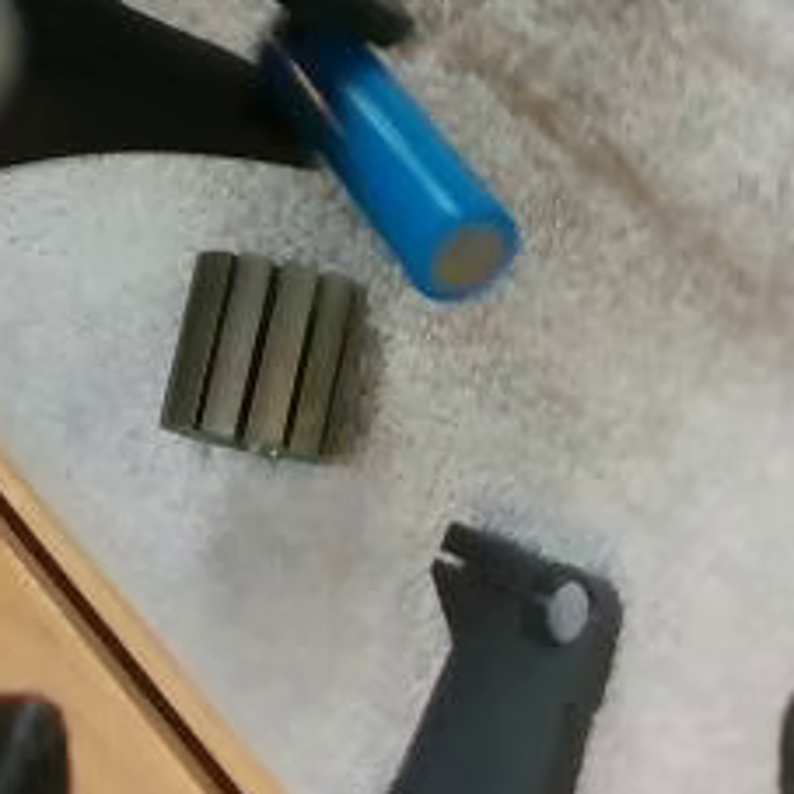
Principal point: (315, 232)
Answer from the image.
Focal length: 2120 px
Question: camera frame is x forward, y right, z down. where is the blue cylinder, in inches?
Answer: (12.9, 0.5, -0.4)

